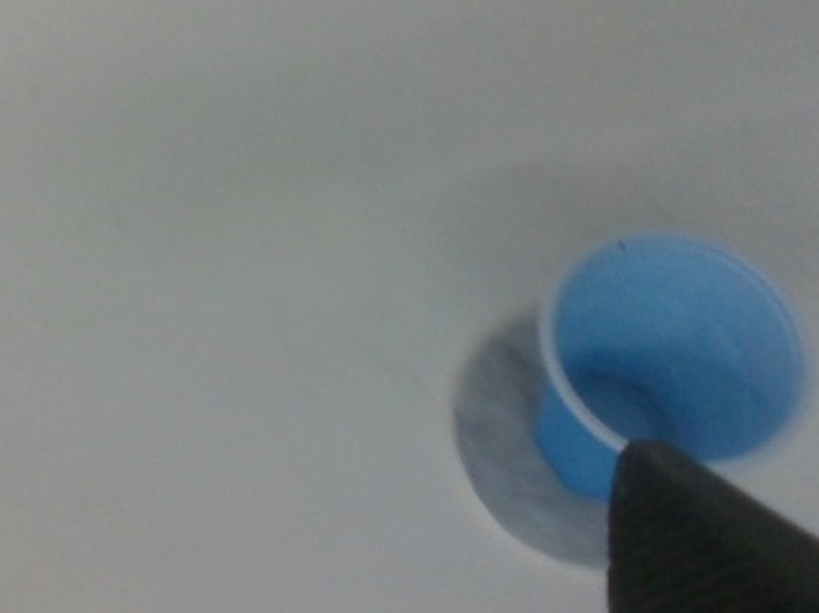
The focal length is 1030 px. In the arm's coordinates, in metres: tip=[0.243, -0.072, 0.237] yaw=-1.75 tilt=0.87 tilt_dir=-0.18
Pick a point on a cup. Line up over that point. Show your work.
Cup: at (673, 353)
Where the gripper would land: below the image
Offset right in the image ≈ 0.122 m
Offset up in the image ≈ 0.093 m
Image right, in the arm's axes = (cos(yaw), sin(yaw)) = (cos(-1.75), sin(-1.75)) = (-0.178, -0.984)
Image up, in the arm's axes = (-sin(yaw), cos(yaw)) = (0.984, -0.178)
Move = offset right · image right + offset up · image up = 0.122 · (-0.178, -0.984) + 0.093 · (0.984, -0.178) = (0.070, -0.137) m
Goal = tip + move = (0.243, -0.072) + (0.070, -0.137) = (0.313, -0.209) m
Length of the move = √(0.070² + (-0.137)²) = 0.154 m
Lined up to begin with (within 0.02 m)? 0.154 ≥ 0.02, so no
